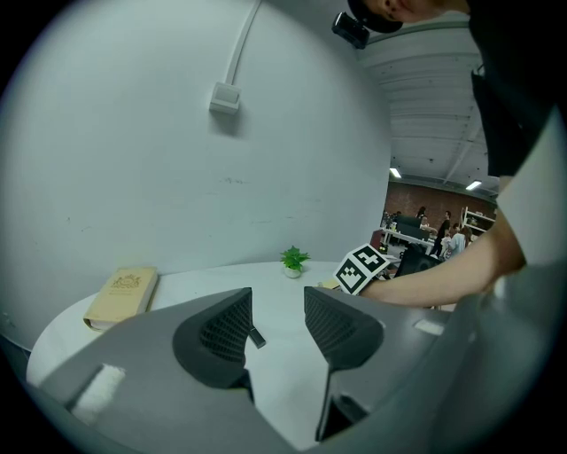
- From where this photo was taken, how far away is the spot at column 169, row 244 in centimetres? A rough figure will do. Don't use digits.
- Thirty-six centimetres.
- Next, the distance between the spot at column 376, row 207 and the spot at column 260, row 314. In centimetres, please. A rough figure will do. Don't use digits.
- One hundred sixty-three centimetres.
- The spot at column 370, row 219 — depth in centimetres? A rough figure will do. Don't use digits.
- One hundred twenty-nine centimetres.
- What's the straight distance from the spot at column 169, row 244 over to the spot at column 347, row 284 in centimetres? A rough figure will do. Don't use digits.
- Fifty-one centimetres.
